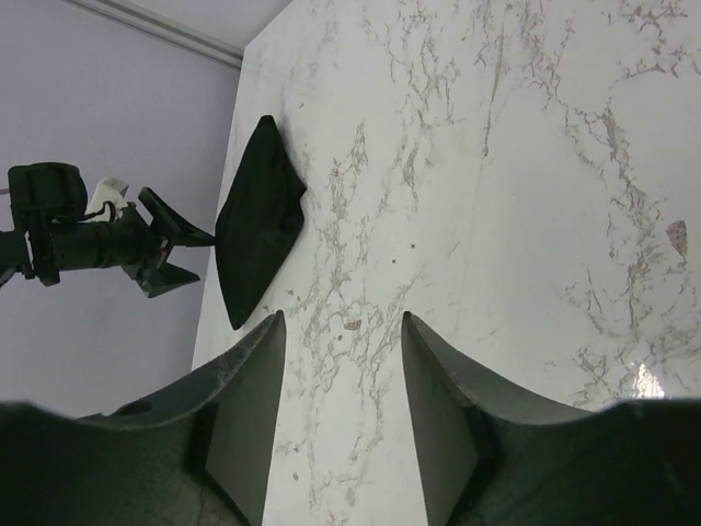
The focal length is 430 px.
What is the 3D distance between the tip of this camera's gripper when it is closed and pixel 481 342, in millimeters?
135

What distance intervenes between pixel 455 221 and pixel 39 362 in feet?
2.359

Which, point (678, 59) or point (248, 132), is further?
point (248, 132)

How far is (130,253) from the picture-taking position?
0.512 metres

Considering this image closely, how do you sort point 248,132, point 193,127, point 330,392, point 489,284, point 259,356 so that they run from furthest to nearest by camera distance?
point 193,127 → point 248,132 → point 330,392 → point 489,284 → point 259,356

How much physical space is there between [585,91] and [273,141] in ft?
1.244

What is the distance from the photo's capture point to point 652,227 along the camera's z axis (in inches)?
7.35

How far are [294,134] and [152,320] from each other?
460 mm

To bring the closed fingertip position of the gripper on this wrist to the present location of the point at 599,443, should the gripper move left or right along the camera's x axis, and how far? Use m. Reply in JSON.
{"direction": "right", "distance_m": 0.025}

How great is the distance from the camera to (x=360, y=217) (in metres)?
0.379

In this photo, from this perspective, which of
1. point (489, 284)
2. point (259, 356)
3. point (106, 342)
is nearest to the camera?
point (259, 356)

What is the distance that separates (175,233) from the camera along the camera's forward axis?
1.768 ft

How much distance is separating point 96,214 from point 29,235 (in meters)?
0.108

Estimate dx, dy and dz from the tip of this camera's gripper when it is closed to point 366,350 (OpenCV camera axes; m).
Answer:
(0.016, 0.048, 0.196)

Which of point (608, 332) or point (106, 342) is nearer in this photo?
point (608, 332)

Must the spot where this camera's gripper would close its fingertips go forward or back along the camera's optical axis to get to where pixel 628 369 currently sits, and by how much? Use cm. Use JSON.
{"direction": "forward", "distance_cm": 3.8}

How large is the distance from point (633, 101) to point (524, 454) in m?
0.215

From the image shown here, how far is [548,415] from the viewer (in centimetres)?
6.4

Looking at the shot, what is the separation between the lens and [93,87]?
0.692 metres

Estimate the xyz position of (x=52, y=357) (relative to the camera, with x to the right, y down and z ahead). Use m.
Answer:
(-0.484, 0.153, 0.692)

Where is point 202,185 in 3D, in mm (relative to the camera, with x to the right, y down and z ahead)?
(-273, -146, 798)

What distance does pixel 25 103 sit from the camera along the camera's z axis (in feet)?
2.120

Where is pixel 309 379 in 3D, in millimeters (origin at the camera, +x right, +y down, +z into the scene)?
(-38, 111, 413)

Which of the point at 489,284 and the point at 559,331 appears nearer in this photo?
the point at 559,331

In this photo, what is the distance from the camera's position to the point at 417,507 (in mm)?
276

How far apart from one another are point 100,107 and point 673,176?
78.5cm

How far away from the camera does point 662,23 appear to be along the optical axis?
0.640 ft
